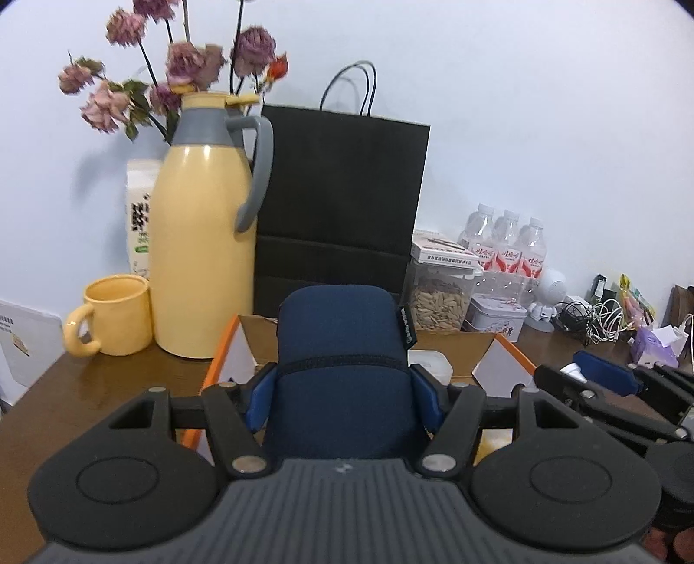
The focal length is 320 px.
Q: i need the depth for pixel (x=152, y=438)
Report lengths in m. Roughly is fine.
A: 0.06 metres
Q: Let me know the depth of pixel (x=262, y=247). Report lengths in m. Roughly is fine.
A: 0.47 metres
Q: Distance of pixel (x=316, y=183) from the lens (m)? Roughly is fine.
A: 0.45 metres
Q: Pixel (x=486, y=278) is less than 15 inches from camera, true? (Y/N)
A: N
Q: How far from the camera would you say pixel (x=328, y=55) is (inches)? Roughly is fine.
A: 18 inches
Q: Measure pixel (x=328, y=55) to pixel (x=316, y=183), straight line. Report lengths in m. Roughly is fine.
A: 0.27 metres
